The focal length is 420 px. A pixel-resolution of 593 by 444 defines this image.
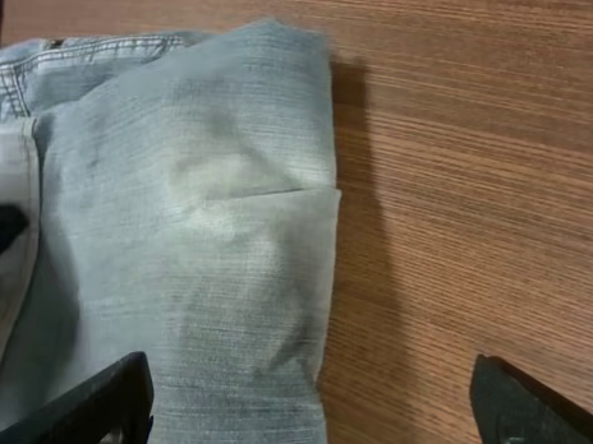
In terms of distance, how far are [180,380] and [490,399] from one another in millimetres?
142

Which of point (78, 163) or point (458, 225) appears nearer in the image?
point (458, 225)

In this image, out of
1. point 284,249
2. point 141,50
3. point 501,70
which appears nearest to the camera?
point 284,249

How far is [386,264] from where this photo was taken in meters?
0.218

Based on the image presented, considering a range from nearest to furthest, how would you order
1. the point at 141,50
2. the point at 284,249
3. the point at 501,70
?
the point at 284,249 < the point at 501,70 < the point at 141,50

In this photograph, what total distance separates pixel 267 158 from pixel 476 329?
0.433 ft

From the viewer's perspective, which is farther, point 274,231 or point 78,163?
point 78,163

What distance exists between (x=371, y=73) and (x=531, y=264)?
130 mm

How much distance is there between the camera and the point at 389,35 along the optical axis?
22.3 cm

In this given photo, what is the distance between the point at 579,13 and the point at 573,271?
0.404ft

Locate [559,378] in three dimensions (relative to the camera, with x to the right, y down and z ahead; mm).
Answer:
(123, 73, 185)

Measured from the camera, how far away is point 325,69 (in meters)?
0.202

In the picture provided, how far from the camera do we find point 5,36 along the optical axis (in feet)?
1.115

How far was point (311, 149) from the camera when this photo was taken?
0.196 metres

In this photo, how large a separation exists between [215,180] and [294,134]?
43mm

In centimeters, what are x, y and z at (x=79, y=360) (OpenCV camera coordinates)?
(-12.1, 7.7, 23.7)

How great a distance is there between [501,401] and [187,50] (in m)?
0.213

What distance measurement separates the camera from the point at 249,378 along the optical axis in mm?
177

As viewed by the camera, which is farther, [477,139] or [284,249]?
[477,139]

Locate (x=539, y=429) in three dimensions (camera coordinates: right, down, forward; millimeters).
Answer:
(41, 35, 66)

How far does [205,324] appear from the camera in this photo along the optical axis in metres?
0.183

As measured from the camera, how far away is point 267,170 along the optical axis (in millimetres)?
194

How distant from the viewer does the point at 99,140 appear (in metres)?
0.238
